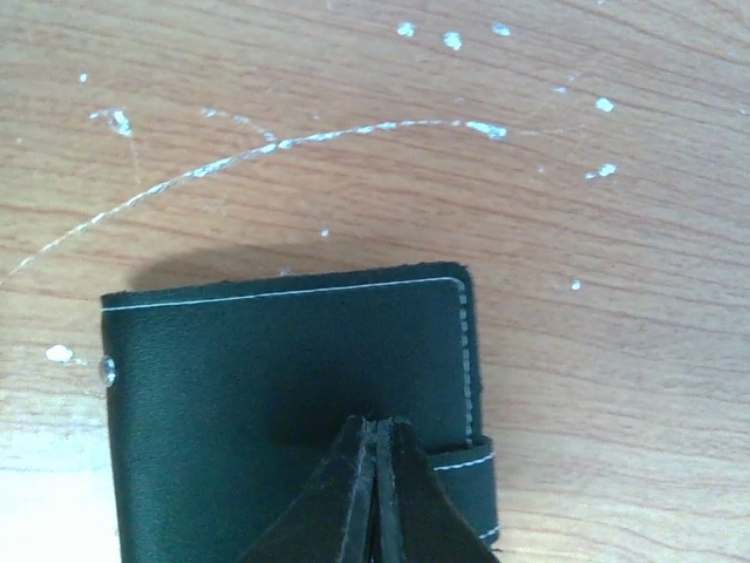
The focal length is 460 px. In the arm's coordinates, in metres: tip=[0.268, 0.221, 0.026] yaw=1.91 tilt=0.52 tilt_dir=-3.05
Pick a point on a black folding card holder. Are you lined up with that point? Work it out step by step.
Black folding card holder: pixel (238, 380)
Going straight down, the gripper lands at: (371, 411)
Offset right in the picture: about -0.030 m
Offset up in the picture: about 0.012 m
Picture right, in the arm's axes = (cos(yaw), sin(yaw)) = (cos(1.91), sin(1.91)) = (-0.333, 0.943)
Picture up, in the arm's axes = (-sin(yaw), cos(yaw)) = (-0.943, -0.333)
Move = offset right * picture right + offset up * picture up = -0.030 * (-0.333, 0.943) + 0.012 * (-0.943, -0.333) = (-0.001, -0.032) m
New position = tip + move = (0.268, 0.221) + (-0.001, -0.032) = (0.267, 0.189) m
Length of the move = sqrt((-0.001)^2 + (-0.032)^2) = 0.032 m
Lined up (within 0.02 m)? 0.032 >= 0.02, so no
